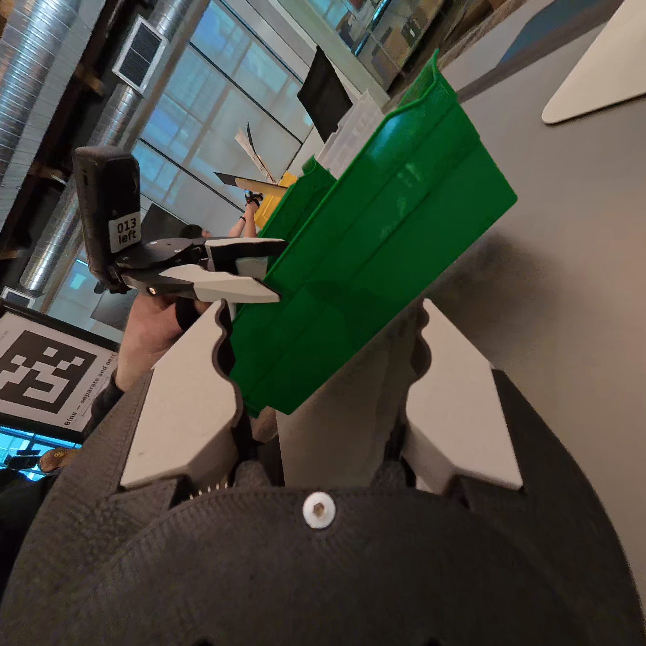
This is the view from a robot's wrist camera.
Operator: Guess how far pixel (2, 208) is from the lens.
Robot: Approximately 252.2 centimeters.
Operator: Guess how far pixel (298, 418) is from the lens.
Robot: Approximately 36.3 centimeters.
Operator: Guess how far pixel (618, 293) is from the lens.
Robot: Approximately 14.8 centimeters.
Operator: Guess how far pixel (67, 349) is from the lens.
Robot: Approximately 67.5 centimeters.
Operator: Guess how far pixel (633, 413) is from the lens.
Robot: Approximately 12.2 centimeters.
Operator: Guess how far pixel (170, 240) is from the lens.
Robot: Approximately 27.8 centimeters.
